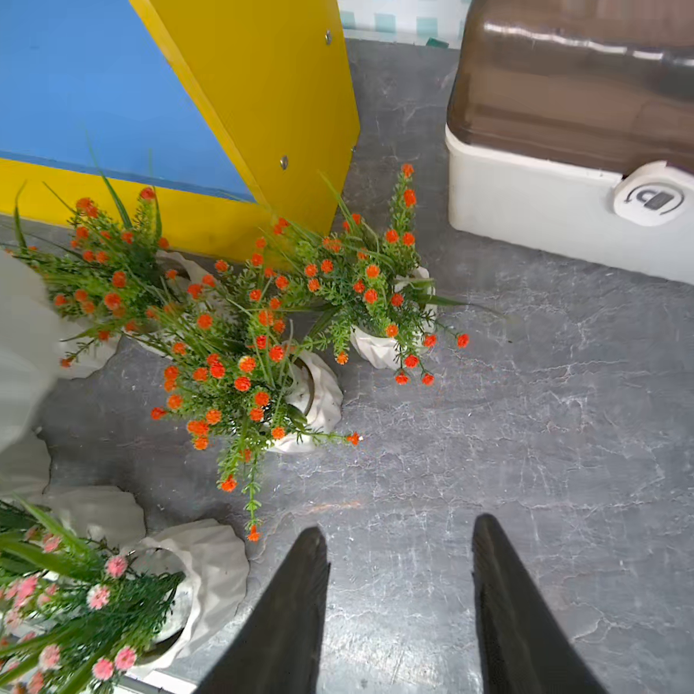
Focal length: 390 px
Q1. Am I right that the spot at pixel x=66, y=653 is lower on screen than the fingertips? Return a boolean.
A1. true

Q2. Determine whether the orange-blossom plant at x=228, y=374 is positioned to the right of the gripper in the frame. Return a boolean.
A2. false

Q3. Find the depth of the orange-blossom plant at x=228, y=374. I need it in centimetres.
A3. 24.4 cm

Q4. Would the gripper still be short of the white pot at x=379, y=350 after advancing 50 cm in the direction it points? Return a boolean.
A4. false

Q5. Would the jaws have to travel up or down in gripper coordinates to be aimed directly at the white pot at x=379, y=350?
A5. down

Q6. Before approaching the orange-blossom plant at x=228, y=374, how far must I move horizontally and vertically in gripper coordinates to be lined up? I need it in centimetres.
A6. 10.4 cm left, then 4.1 cm down

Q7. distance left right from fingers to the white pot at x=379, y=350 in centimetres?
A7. 1.3 cm left

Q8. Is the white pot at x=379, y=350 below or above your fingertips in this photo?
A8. above

